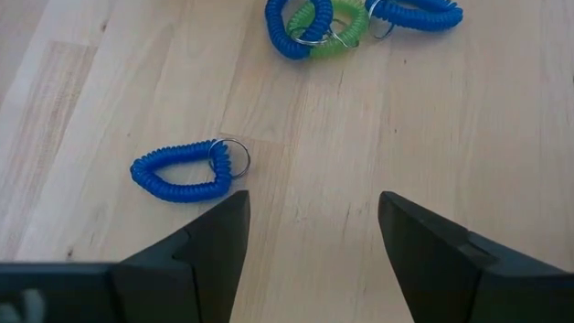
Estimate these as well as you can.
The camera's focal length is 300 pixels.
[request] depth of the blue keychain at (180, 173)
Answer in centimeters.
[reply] 17.0 cm
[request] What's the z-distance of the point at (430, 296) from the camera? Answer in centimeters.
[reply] 7.5 cm
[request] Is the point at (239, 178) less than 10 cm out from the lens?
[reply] No
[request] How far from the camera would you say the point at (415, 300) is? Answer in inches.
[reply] 3.2 in
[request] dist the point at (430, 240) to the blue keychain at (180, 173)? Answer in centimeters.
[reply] 13.7 cm
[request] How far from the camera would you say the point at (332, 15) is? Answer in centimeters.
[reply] 17.6 cm
